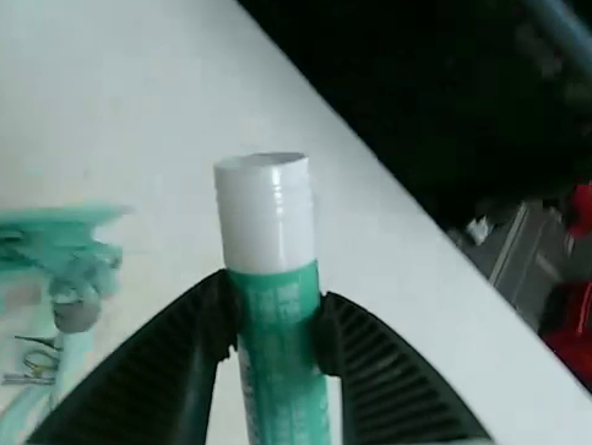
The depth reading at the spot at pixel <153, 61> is 16.8 inches.
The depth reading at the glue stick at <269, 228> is 4.9 inches.
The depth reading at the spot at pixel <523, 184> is 24.4 inches.
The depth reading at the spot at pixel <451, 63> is 22.0 inches.
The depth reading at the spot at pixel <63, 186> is 14.3 inches.
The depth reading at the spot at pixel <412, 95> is 24.4 inches.
